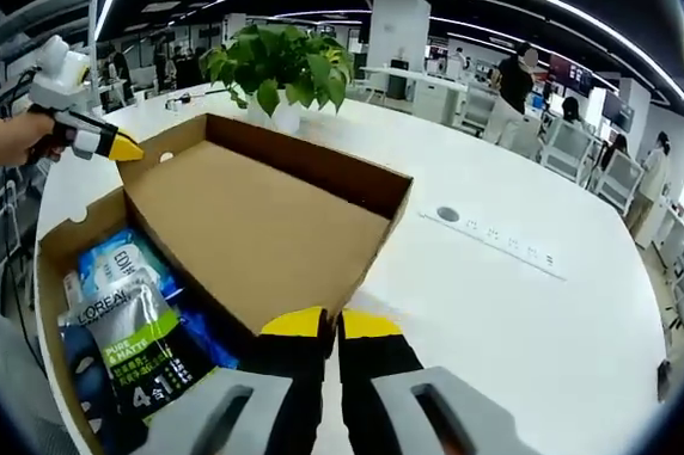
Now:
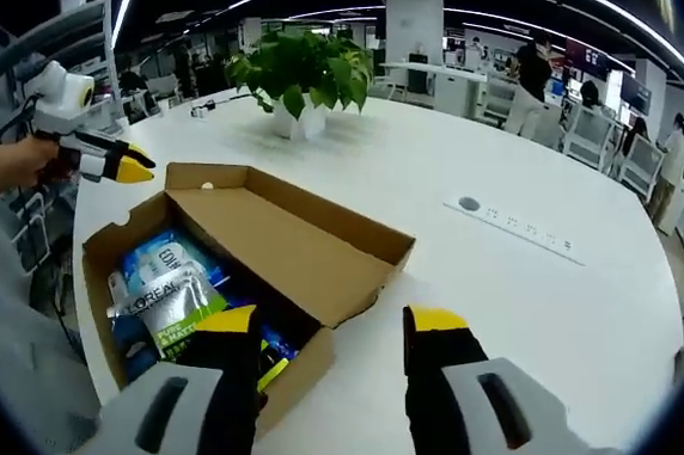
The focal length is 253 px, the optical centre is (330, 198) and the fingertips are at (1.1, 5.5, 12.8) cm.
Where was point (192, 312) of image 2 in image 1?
[142, 328]
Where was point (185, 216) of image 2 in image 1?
[139, 215]
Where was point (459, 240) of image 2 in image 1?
[436, 252]
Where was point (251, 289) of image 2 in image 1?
[204, 305]
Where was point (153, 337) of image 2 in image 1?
[101, 353]
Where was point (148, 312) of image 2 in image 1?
[98, 323]
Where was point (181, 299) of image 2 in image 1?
[131, 311]
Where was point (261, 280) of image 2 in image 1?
[212, 297]
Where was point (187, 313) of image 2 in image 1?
[136, 328]
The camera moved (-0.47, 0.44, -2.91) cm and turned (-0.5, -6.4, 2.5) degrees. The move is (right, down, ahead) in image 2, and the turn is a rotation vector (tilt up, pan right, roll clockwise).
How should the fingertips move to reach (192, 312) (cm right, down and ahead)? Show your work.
Same point in image 1: (142, 328)
Lens distortion: too large to triangulate
Depth by eye ~ 17.8 cm
Right of the camera ~ -11.8 cm
Down from the camera ~ 9.8 cm
From the fingertips = (right, down, depth) - fingertips = (-11.8, 9.8, 17.8) - (1.1, 5.5, 12.8) = (-12.9, 4.3, 5.0) cm
Between the fingers? no
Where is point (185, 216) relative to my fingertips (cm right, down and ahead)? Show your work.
Same point in image 1: (139, 215)
Lens distortion: too large to triangulate
Depth by eye ~ 26.1 cm
Right of the camera ~ -16.9 cm
Down from the camera ~ 2.1 cm
From the fingertips = (right, down, depth) - fingertips = (-16.9, 2.1, 26.1) - (1.1, 5.5, 12.8) = (-18.0, -3.4, 13.3) cm
Between the fingers? no
